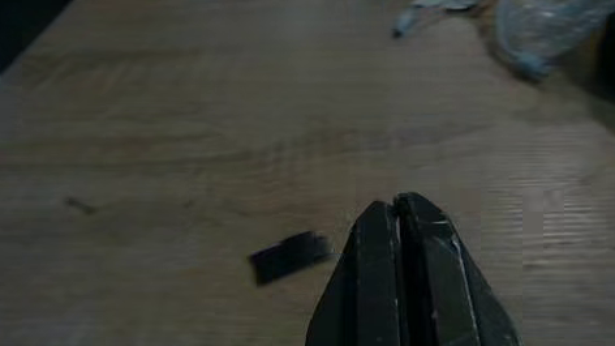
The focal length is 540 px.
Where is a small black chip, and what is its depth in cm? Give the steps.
Pixel: (291, 257)
Opposite edges: (251, 271), (327, 240)
Size in pixels = sqrt((327 - 251)**2 + (271 - 240)**2) = 82 px
Actual size ~ 3.6 cm
Depth = focal length * actual size / size in pixels = 540 * 3.6 / 82 = 23.7 cm
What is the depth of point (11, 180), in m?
0.290
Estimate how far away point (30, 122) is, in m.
0.333
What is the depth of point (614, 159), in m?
0.272
